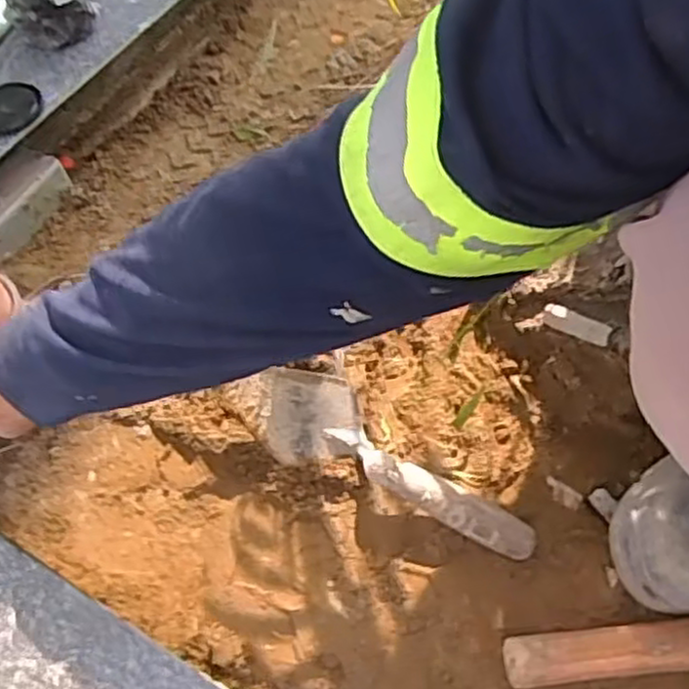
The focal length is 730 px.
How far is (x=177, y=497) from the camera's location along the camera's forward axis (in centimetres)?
57.3

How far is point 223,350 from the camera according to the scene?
351 millimetres

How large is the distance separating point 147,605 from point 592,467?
1.139 feet

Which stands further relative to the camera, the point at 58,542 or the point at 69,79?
the point at 69,79

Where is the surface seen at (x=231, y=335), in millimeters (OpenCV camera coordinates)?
(-52, -4, 340)

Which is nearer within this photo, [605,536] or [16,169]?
[605,536]

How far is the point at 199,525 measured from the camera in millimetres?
559

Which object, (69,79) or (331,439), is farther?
(69,79)

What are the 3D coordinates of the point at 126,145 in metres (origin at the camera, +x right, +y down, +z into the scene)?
(-0.234, -0.212, 0.803)

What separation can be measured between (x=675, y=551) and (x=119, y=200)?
0.596m

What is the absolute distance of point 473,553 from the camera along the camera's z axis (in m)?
0.529

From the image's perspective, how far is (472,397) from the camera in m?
0.581

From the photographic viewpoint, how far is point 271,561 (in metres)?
0.546

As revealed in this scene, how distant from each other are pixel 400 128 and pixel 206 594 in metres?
0.402

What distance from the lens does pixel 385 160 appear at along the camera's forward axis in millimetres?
249

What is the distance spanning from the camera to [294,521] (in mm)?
559

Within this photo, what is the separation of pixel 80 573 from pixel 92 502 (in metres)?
0.055

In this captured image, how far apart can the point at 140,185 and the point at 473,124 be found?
2.030ft

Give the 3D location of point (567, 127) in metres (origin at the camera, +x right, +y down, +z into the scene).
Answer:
(0.059, -0.057, 0.197)

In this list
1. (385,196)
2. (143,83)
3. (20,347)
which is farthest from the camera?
(143,83)

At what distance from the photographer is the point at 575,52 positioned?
185mm

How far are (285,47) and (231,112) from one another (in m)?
0.124

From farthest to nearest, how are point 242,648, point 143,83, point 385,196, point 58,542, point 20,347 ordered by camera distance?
1. point 143,83
2. point 58,542
3. point 242,648
4. point 20,347
5. point 385,196
